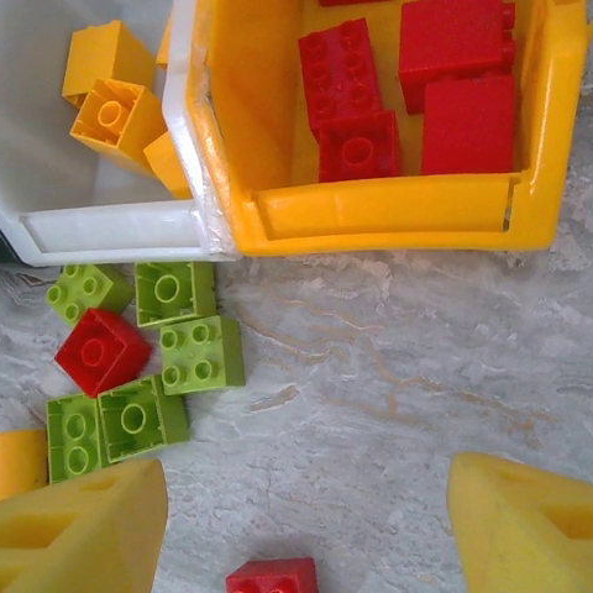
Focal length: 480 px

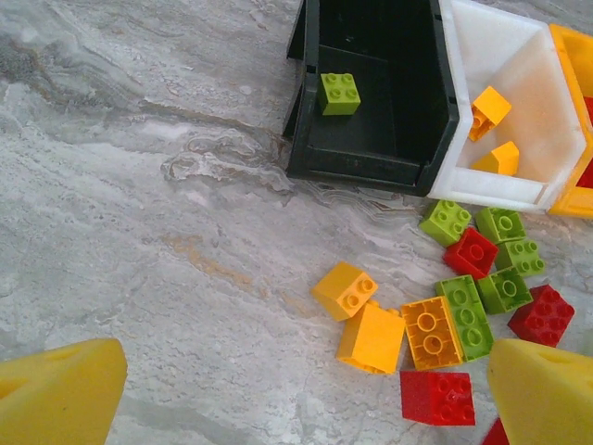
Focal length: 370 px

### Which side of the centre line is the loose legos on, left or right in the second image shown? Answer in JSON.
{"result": "right"}

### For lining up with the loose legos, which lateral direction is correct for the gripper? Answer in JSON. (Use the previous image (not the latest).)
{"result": "left"}

